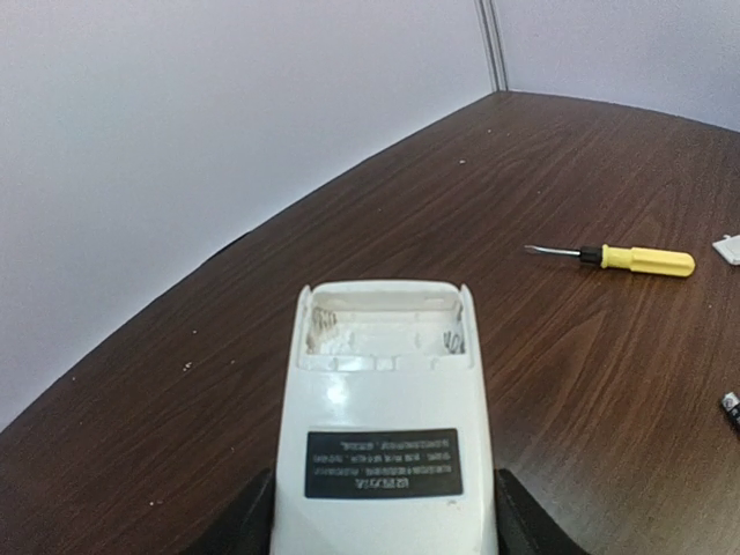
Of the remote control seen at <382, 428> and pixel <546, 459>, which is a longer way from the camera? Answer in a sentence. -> Pixel <546, 459> is the more distant one.
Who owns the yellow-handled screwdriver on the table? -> The photo can't tell me who owns the screwdriver.
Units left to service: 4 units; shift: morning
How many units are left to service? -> There are 4 units left to service.
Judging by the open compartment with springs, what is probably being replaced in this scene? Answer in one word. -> Batteries
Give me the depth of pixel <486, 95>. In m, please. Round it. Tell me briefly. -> 0.71 meters, roughly.
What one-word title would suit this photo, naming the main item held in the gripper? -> Remote
